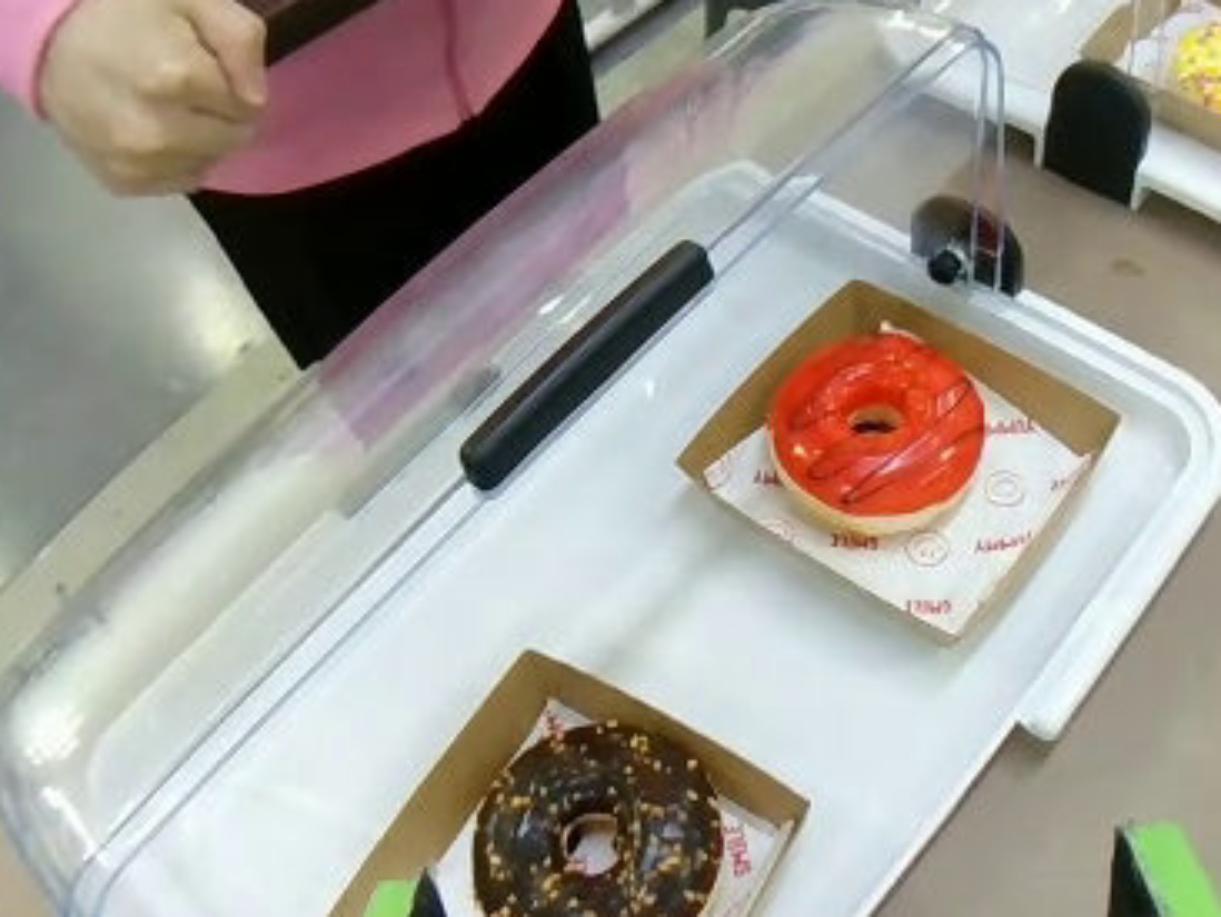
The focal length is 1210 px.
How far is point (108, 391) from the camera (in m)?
1.87
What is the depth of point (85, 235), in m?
2.10
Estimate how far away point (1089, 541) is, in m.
0.49
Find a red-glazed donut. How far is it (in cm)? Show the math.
Location: (879, 425)
Endpoints: (772, 433), (982, 433)
Apparent size = 982 − 772 = 210 px
Physical size ≈ 8.8 cm
Depth = focal length × physical size / apparent size = 1210 × 8.8 / 210 = 50.7 cm
